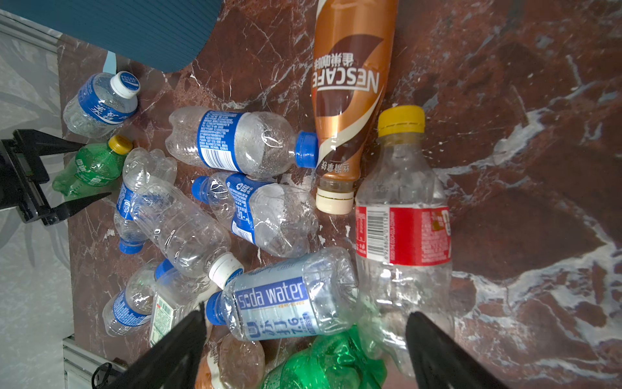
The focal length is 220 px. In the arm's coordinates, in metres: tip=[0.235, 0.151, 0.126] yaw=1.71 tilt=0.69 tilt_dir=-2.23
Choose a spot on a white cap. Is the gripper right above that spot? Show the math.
White cap: pixel (124, 81)
Spot straight below the gripper: (366, 256)
Offset right in the image ≈ -0.336 m
Offset up in the image ≈ 0.211 m
Image right, in the arm's axes = (cos(yaw), sin(yaw)) = (cos(1.71), sin(1.71)) = (-0.139, 0.990)
Image up, in the arm's axes = (-sin(yaw), cos(yaw)) = (-0.990, -0.139)
Move = offset right × image right + offset up × image up = -0.336 × (-0.139, 0.990) + 0.211 × (-0.990, -0.139) = (-0.162, -0.362) m
New position = tip + move = (0.235, 0.151) + (-0.162, -0.362) = (0.073, -0.211) m
Length of the move = √((-0.162)² + (-0.362)²) = 0.397 m
Lined up (within 0.02 m)? 0.397 ≥ 0.02, so no
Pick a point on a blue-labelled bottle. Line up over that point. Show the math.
Blue-labelled bottle: pixel (294, 297)
Spot straight below the gripper: (366, 256)
Offset right in the image ≈ -0.040 m
Offset up in the image ≈ -0.021 m
Image right, in the arm's axes = (cos(yaw), sin(yaw)) = (cos(1.71), sin(1.71)) = (-0.139, 0.990)
Image up, in the arm's axes = (-sin(yaw), cos(yaw)) = (-0.990, -0.139)
Move = offset right × image right + offset up × image up = -0.040 × (-0.139, 0.990) + (-0.021) × (-0.990, -0.139) = (0.026, -0.037) m
New position = tip + move = (0.235, 0.151) + (0.026, -0.037) = (0.261, 0.114) m
Length of the move = √(0.026² + (-0.037)²) = 0.045 m
Lined up already (within 0.02 m)? 0.045 ≥ 0.02, so no
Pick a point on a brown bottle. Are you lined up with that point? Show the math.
Brown bottle: pixel (355, 26)
Spot straight below the gripper: (366, 256)
Offset right in the image ≈ 0.008 m, ignoring height (the point only appears left of the landing spot because of the viewpoint)
Offset up in the image ≈ 0.153 m
Image right, in the arm's axes = (cos(yaw), sin(yaw)) = (cos(1.71), sin(1.71)) = (-0.139, 0.990)
Image up, in the arm's axes = (-sin(yaw), cos(yaw)) = (-0.990, -0.139)
Move = offset right × image right + offset up × image up = 0.008 × (-0.139, 0.990) + 0.153 × (-0.990, -0.139) = (-0.153, -0.013) m
New position = tip + move = (0.235, 0.151) + (-0.153, -0.013) = (0.082, 0.138) m
Length of the move = √((-0.153)² + (-0.013)²) = 0.154 m
Lined up (within 0.02 m)? 0.154 ≥ 0.02, so no
